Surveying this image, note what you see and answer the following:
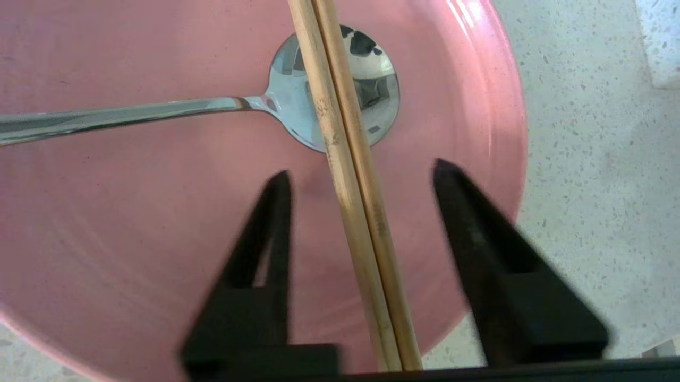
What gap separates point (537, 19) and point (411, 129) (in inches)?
5.47

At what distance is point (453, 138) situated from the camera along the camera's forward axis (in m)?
0.170

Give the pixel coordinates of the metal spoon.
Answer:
[133, 111]

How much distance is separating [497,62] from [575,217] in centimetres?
11.9

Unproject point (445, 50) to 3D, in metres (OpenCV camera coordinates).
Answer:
(0.052, -0.072, 0.172)

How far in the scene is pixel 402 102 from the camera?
0.560 feet

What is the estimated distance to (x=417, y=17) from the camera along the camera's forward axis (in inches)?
6.76

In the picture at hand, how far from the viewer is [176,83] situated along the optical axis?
141 mm

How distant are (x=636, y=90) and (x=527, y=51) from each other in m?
0.112

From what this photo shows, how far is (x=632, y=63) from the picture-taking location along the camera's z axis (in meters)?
0.261

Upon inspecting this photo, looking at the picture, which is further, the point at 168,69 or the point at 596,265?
the point at 596,265

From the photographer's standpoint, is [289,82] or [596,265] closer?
[289,82]

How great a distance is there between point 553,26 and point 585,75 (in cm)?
4.1

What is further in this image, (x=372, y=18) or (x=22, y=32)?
(x=372, y=18)

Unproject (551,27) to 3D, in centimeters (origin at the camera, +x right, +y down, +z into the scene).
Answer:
(14.2, -11.3, 23.1)

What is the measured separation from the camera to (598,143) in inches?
9.17

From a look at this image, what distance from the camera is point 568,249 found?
0.208m

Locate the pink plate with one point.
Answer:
(159, 238)

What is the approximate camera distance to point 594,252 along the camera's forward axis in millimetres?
217
